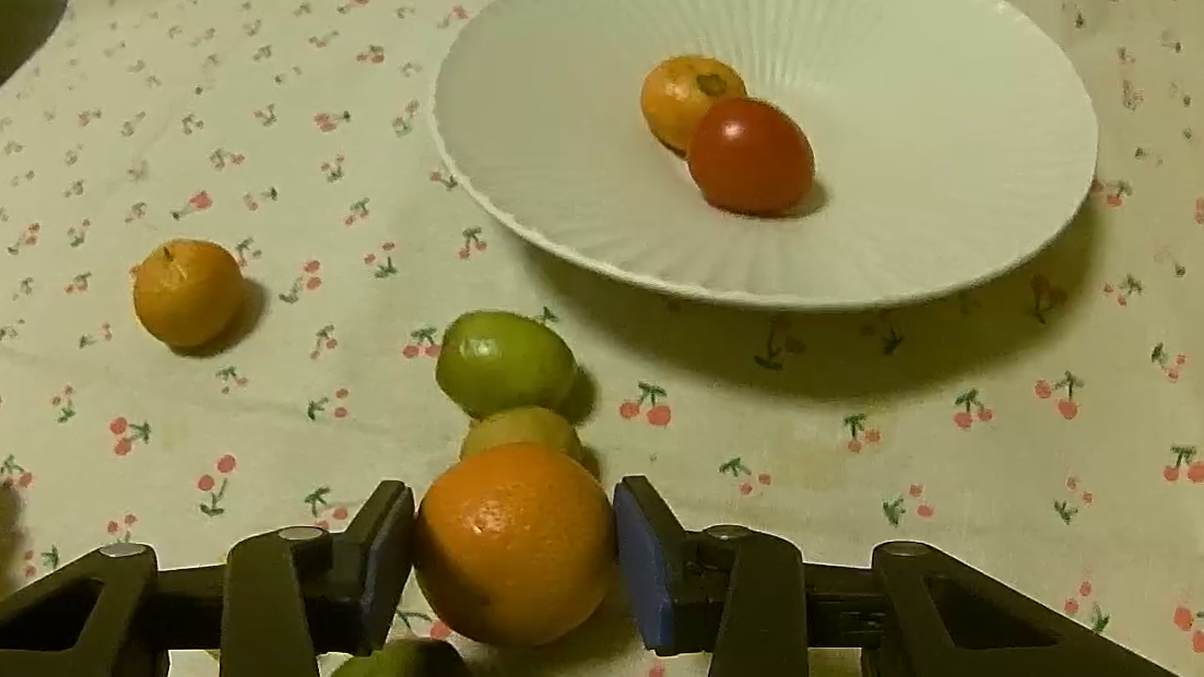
In order to be centred horizontally, the white plate at (948, 120) would have to be shifted to the left.
With respect to the red tomato at (747, 155), the white plate at (948, 120) is positioned to the right in the frame.
The small orange fruit at (511, 555), as compared with the red tomato at (747, 155), is found further to the left in the image.
